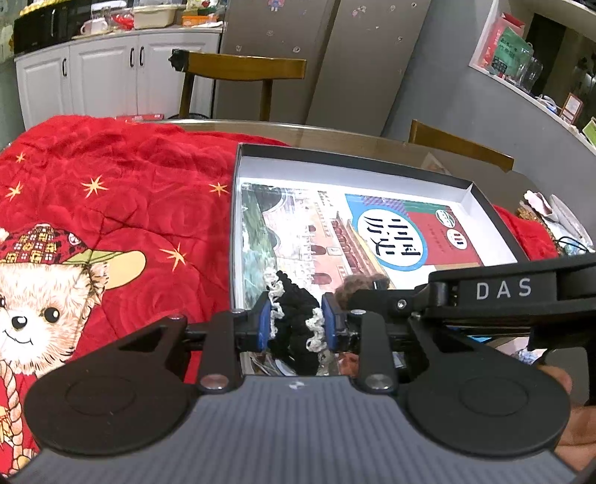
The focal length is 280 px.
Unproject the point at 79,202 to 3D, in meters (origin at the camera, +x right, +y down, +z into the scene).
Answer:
(-0.216, -0.032, 0.211)

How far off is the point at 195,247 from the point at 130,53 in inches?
62.15

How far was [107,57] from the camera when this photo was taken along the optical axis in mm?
1042

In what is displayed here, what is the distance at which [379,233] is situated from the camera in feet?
0.872

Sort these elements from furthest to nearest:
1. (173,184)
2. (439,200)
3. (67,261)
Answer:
1. (439,200)
2. (173,184)
3. (67,261)

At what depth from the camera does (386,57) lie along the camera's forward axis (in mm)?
1161

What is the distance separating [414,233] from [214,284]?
8.12 inches

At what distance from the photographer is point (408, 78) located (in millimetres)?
1312

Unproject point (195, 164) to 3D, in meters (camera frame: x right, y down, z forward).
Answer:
(-0.109, -0.074, 0.275)

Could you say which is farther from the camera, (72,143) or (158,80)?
(158,80)

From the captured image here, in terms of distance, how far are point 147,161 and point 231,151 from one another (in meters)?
0.096

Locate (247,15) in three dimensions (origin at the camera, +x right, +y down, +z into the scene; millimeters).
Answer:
(-213, -915, 887)

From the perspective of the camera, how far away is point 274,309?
13.6 centimetres

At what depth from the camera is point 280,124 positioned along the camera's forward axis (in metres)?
0.439

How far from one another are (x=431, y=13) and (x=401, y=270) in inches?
62.51

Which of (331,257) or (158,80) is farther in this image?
(158,80)

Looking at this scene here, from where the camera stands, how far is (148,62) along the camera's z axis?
1.168 metres

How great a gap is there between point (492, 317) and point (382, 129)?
1604mm

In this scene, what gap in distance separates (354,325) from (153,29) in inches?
68.90

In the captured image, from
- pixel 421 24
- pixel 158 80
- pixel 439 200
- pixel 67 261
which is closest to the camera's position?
pixel 67 261

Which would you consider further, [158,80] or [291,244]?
[158,80]

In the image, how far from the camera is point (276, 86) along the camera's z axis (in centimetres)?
117.3

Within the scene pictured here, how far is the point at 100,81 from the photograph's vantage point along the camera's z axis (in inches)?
44.27
